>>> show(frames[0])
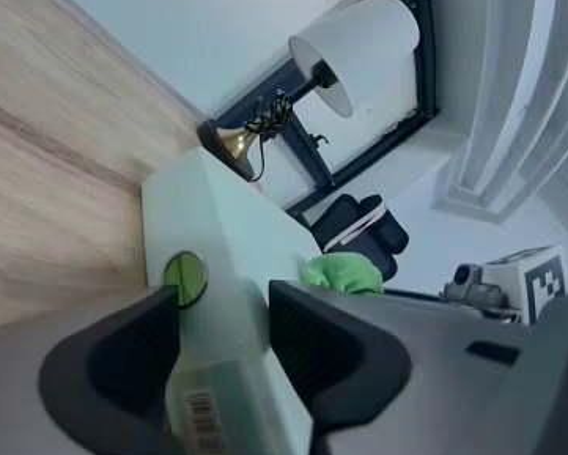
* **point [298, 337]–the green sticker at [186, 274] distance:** 58 millimetres
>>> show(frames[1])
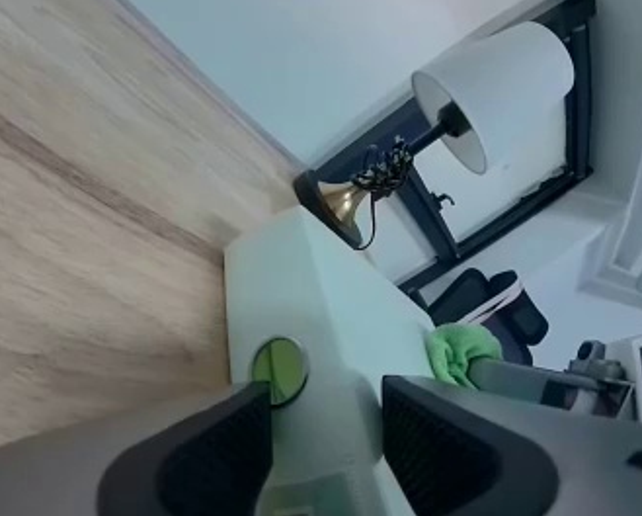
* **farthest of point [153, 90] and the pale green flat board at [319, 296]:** point [153, 90]
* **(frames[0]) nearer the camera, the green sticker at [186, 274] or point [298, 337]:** point [298, 337]
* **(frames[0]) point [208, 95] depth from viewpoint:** 746 millimetres
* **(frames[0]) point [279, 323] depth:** 99 millimetres
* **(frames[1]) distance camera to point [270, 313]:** 124 millimetres
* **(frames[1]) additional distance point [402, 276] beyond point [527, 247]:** 289 millimetres
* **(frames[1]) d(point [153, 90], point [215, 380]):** 228 millimetres
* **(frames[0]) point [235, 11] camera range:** 538 millimetres
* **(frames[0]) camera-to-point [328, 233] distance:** 1305 millimetres
